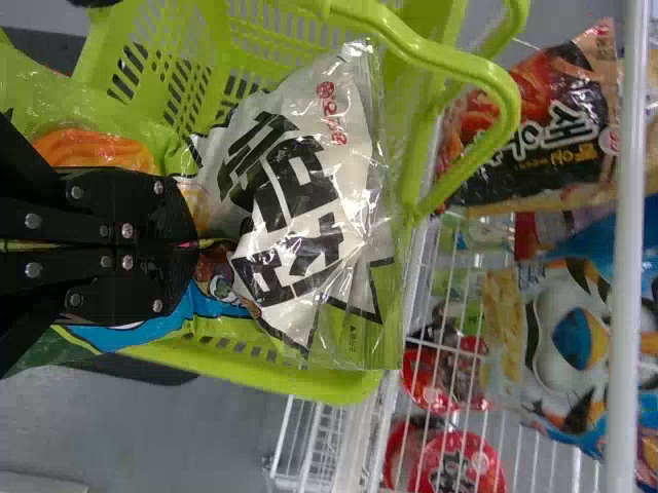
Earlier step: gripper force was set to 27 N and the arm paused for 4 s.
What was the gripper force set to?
The gripper force was set to 27 N.
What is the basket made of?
Green plastic
How far back from the lens is the surface at x=525, y=220?
527 millimeters
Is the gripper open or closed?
The gripper looks closed.
Guess how far the surface at x=628, y=277 is from the lens.
206 millimeters
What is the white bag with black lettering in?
The green basket
Which of the spot @ x=298, y=205 and the surface at x=559, y=209 is at the front, depth-wise?
The spot @ x=298, y=205
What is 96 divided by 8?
96 divided by 8 is 12.
